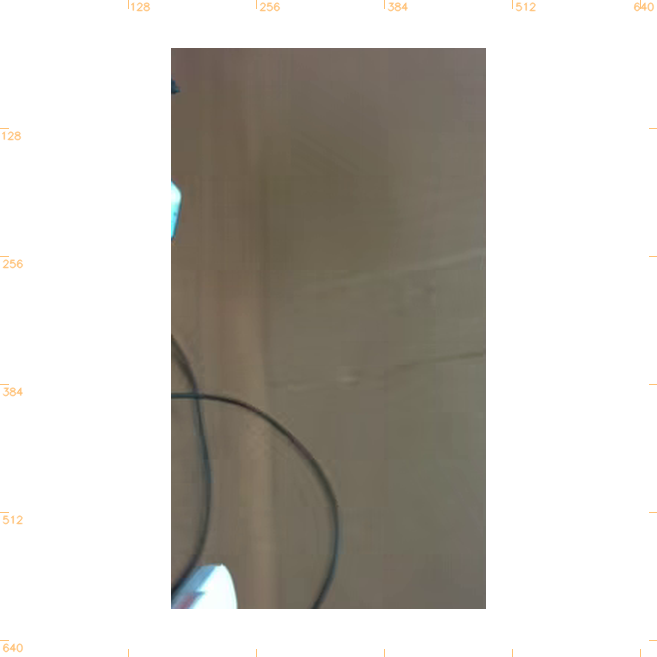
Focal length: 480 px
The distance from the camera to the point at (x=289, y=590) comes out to 22.8in.
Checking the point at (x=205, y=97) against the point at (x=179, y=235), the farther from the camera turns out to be the point at (x=205, y=97).
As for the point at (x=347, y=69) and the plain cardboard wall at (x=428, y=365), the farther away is the point at (x=347, y=69).
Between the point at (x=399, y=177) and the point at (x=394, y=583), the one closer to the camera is the point at (x=394, y=583).
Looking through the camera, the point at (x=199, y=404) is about 20.1in away.
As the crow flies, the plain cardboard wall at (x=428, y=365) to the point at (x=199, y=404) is 11.4in.
